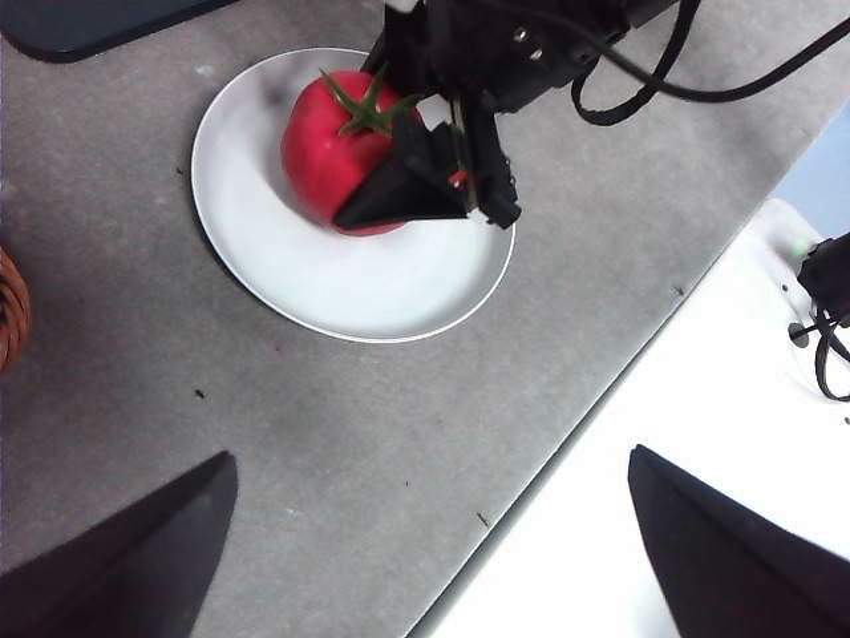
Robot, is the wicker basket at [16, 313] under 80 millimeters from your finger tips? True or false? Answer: False.
